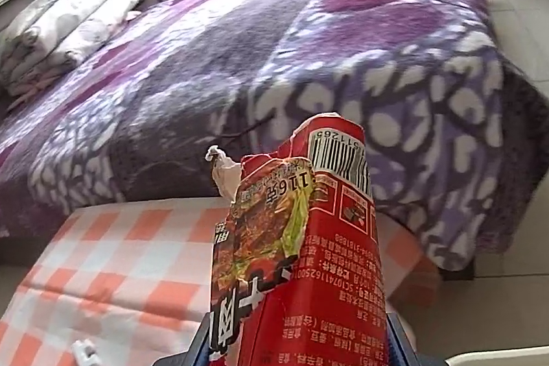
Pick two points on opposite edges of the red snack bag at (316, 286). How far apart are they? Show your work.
True span ~ 4.7 cm
Edges: (211, 295), (381, 282)
Apparent span = sqrt((381 - 211)**2 + (295 - 282)**2) = 170 px
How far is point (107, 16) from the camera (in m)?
1.53
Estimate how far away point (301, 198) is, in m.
0.11
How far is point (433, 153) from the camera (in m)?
0.36
